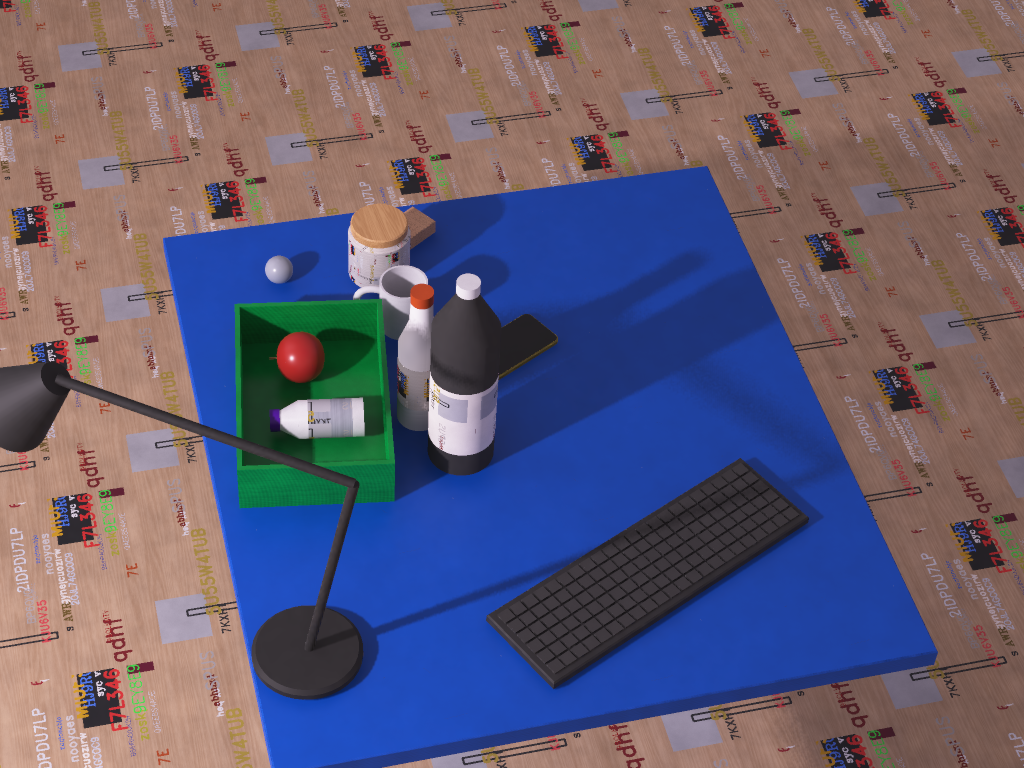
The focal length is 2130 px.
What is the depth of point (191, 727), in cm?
340.2
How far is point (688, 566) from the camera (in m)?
2.700
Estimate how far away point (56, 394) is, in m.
2.309
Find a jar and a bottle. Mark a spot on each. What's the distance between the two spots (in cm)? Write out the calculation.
Jar: at (377, 243), depth: about 296.7 cm
Bottle: at (463, 381), depth: about 267.8 cm
Gap across the image: about 23.0 cm
Depth gap = 296.7 - 267.8 = 28.9 cm
Total distance = sqrt(gap across the image^2 + depth gap^2) = sqrt(23.0^2 + 28.9^2) = 36.9 cm
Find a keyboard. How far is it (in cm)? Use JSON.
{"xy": [645, 572], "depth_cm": 269.0}
